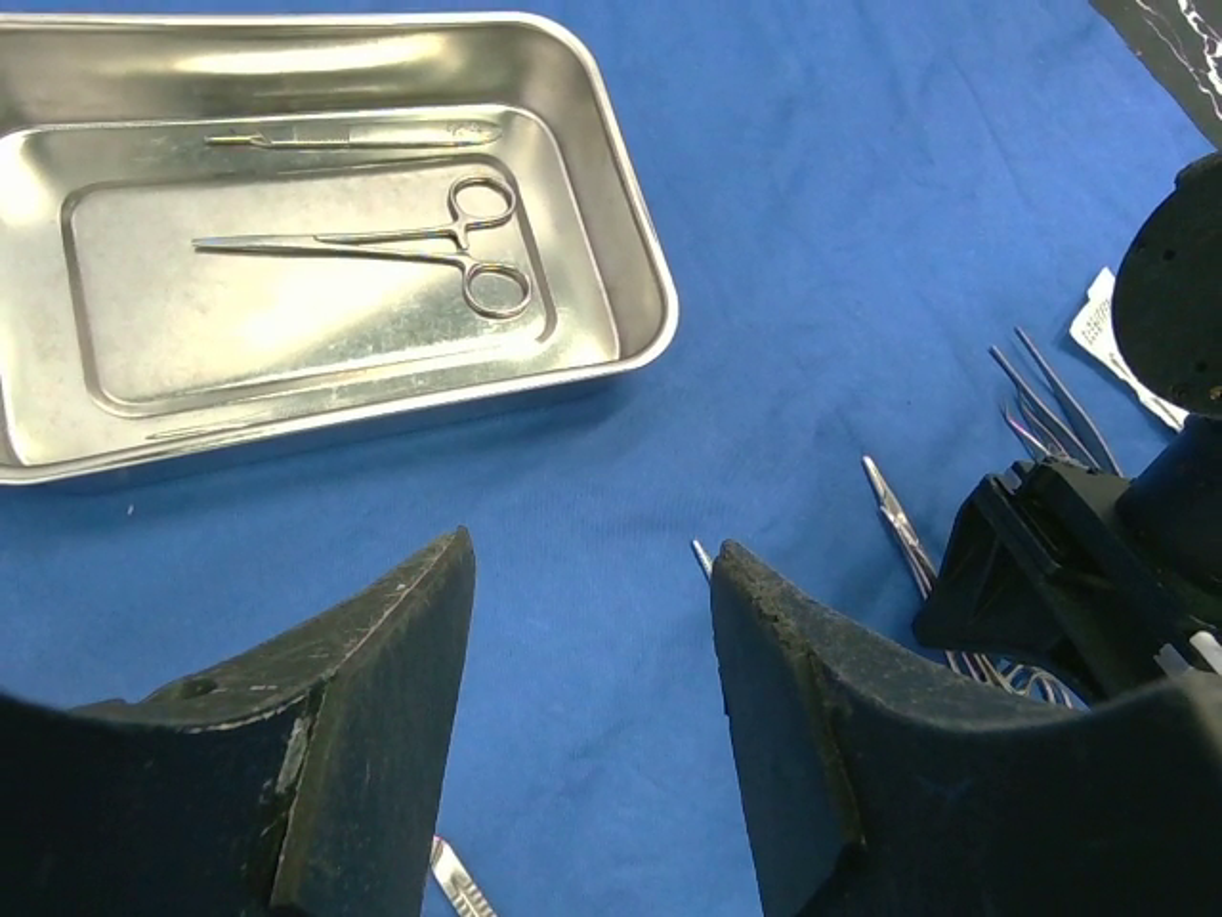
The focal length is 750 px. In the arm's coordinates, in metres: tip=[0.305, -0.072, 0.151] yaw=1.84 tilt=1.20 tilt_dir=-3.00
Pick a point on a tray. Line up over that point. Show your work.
Tray: pixel (149, 348)
Spot straight below the gripper: (480, 622)
Error right in the image ≈ -0.125 m
Error up in the image ≈ 0.093 m
Image right, in the arm's axes = (cos(yaw), sin(yaw)) = (cos(1.84), sin(1.84)) = (-0.266, 0.964)
Image up, in the arm's axes = (-sin(yaw), cos(yaw)) = (-0.964, -0.266)
Move = error right * image right + error up * image up = -0.125 * (-0.266, 0.964) + 0.093 * (-0.964, -0.266) = (-0.056, -0.145) m
New position = tip + move = (0.305, -0.072) + (-0.056, -0.145) = (0.249, -0.217) m
Length of the move = sqrt((-0.056)^2 + (-0.145)^2) = 0.155 m
Lined up already (within 0.02 m)? 0.155 >= 0.02, so no
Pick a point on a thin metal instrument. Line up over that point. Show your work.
Thin metal instrument: pixel (461, 877)
Spot straight below the gripper: (480, 622)
Error right in the image ≈ -0.003 m
Error up in the image ≈ -0.083 m
Image right, in the arm's axes = (cos(yaw), sin(yaw)) = (cos(1.84), sin(1.84)) = (-0.266, 0.964)
Image up, in the arm's axes = (-sin(yaw), cos(yaw)) = (-0.964, -0.266)
Move = error right * image right + error up * image up = -0.003 * (-0.266, 0.964) + (-0.083) * (-0.964, -0.266) = (0.081, 0.019) m
New position = tip + move = (0.305, -0.072) + (0.081, 0.019) = (0.386, -0.053) m
Length of the move = sqrt(0.081^2 + 0.019^2) = 0.083 m
Lined up already (within 0.02 m)? 0.083 >= 0.02, so no
